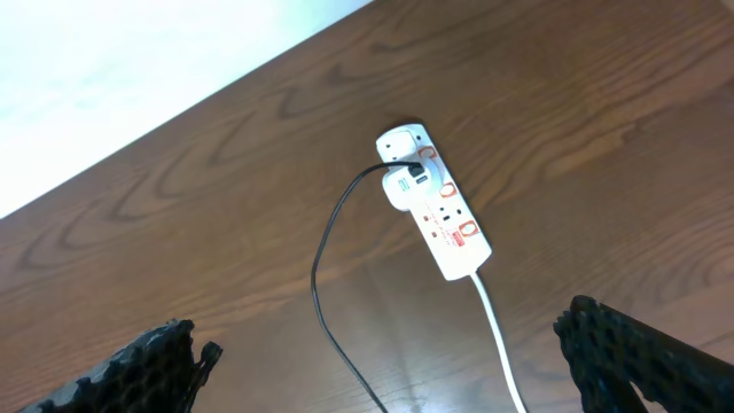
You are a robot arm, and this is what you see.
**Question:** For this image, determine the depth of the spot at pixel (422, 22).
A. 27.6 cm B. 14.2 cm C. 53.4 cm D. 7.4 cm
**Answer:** C. 53.4 cm

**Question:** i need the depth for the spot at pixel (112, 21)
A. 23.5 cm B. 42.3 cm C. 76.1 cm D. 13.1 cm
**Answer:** B. 42.3 cm

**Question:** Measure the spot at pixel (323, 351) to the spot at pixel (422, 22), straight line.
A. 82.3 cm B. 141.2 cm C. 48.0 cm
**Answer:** C. 48.0 cm

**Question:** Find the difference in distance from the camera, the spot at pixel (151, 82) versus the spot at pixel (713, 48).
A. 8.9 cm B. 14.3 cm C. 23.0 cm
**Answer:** A. 8.9 cm

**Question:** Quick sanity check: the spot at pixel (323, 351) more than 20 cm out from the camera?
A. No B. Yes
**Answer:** B. Yes

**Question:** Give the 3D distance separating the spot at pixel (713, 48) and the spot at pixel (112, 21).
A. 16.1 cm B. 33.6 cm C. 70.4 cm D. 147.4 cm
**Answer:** C. 70.4 cm

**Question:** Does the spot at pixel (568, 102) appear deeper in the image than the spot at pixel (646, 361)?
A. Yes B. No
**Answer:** A. Yes

